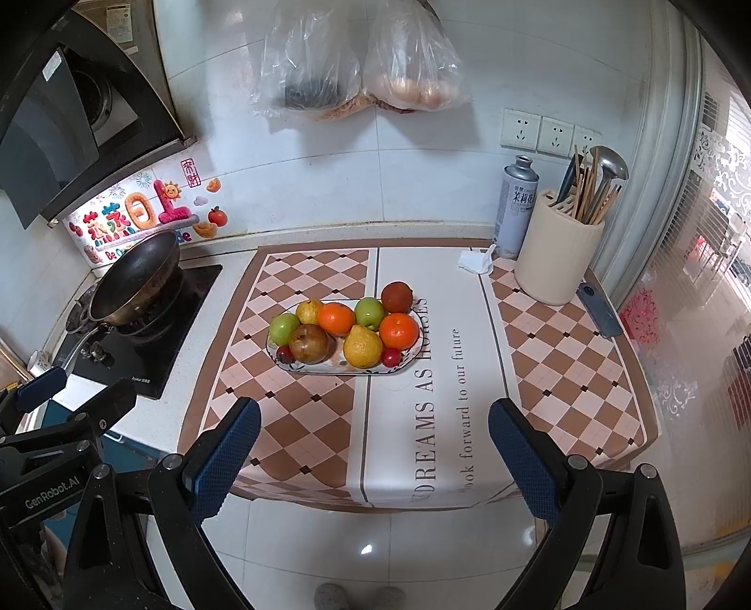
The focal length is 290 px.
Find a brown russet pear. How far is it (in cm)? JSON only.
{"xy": [308, 342], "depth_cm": 45.2}
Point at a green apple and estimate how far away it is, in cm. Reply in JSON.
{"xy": [284, 327], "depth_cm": 48.0}
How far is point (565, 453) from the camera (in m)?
0.345
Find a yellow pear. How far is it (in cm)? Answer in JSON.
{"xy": [362, 347], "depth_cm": 43.5}
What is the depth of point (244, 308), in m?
0.603
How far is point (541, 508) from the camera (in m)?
0.062
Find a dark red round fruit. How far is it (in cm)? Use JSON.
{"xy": [396, 296], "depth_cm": 48.6}
